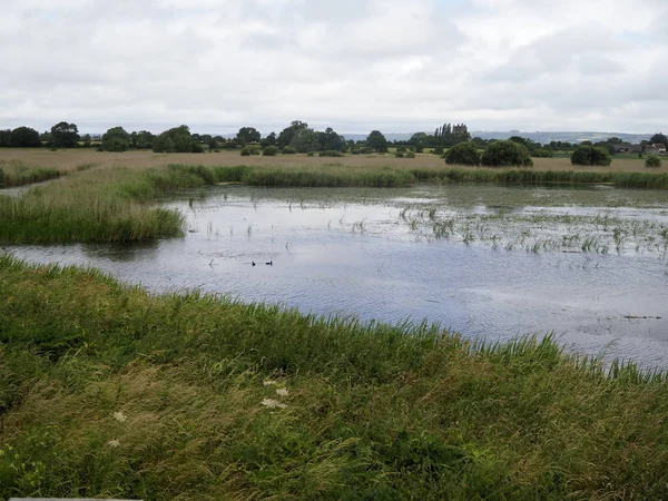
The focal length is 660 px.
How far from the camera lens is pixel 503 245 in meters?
16.8

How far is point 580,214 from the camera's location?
77.2 feet

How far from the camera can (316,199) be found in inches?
1116

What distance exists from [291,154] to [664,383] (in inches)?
2163

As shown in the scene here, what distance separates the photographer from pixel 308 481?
407 cm

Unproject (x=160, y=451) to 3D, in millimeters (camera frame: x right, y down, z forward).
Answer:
(-1113, 1292, 4254)

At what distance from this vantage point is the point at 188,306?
827cm

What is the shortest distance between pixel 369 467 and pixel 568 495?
130 centimetres

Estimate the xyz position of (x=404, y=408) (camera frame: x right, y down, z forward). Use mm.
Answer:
(588, 1310, 5504)

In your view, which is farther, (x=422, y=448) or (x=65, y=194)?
(x=65, y=194)

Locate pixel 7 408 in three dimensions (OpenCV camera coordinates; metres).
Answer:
(-2.37, 1.14, 4.79)

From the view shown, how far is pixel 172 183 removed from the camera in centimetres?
3102

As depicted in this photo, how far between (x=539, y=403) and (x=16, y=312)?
5201mm

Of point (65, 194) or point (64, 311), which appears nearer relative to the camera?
point (64, 311)

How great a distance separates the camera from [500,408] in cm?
580

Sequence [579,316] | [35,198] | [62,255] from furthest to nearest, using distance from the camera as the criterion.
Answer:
[35,198] > [62,255] > [579,316]

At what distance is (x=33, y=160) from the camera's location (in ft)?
117

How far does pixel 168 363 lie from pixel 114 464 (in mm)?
2040

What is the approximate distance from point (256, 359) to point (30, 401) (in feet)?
7.95

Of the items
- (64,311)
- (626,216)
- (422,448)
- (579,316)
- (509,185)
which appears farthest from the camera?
(509,185)

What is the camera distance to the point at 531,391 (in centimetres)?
622

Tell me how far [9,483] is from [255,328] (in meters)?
3.79

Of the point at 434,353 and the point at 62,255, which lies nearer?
the point at 434,353
